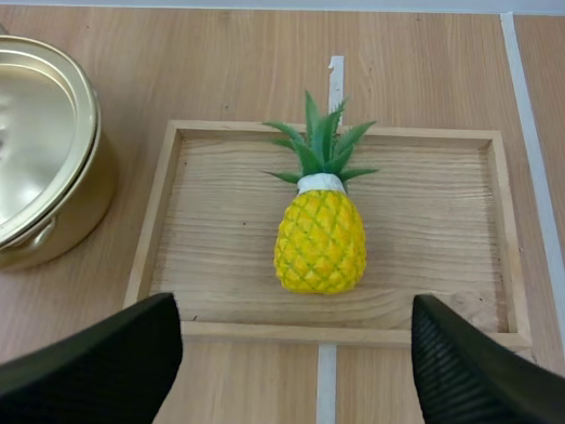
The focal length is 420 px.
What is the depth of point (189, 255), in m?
0.296
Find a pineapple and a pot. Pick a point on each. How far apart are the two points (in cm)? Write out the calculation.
Pineapple: at (320, 243), depth ≈ 24.2 cm
Pot: at (55, 164), depth ≈ 25.5 cm
Gap across the image ≈ 17.0 cm
Depth gap = 25.5 − 24.2 = 1.3 cm
Distance = √(gap across the image² + depth gap²) = √(17.0² + 1.3²) = 17.0 cm
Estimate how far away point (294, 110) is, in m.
0.359
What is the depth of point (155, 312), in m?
0.104
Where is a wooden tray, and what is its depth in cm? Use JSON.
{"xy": [434, 208], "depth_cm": 31.5}
